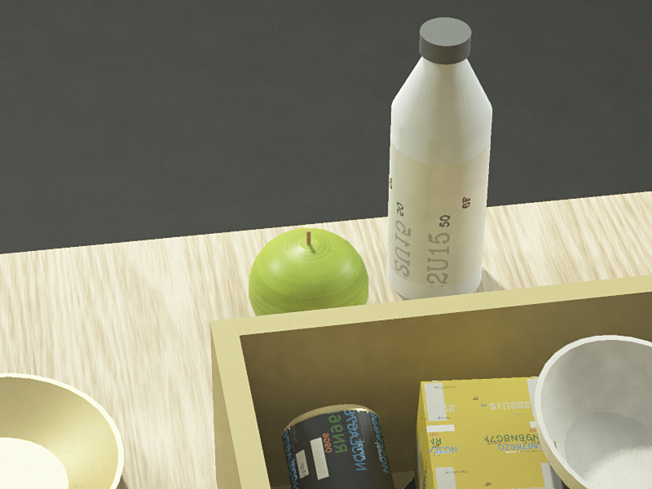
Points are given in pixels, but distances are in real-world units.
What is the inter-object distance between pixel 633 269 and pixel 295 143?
3.832 feet

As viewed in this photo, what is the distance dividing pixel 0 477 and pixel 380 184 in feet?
4.162

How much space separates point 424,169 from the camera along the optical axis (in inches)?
50.80

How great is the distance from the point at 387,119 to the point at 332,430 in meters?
1.455

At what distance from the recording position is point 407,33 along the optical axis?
8.855 feet

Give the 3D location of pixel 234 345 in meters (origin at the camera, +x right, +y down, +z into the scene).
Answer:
(-0.048, 0.053, 1.146)

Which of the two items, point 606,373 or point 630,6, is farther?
point 630,6

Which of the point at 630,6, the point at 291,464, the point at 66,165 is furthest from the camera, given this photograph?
the point at 630,6

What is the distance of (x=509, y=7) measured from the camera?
2745mm

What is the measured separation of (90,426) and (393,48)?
1487 millimetres

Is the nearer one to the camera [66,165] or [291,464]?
[291,464]

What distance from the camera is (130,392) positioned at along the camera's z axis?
4.239ft

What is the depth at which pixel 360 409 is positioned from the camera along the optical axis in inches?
44.67

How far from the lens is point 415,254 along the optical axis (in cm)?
133.4

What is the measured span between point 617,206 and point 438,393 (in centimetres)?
34.8

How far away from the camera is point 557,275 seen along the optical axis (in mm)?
1378

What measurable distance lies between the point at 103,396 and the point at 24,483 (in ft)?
0.281

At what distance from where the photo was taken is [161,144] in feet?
8.255

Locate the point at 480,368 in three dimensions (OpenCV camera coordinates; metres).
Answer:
(0.085, 0.069, 1.197)

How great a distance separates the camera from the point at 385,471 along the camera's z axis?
1128 millimetres

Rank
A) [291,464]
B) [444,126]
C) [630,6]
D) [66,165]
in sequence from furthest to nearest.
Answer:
[630,6] → [66,165] → [444,126] → [291,464]

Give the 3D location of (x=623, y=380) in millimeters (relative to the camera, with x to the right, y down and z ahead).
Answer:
(156, 71, 1143)
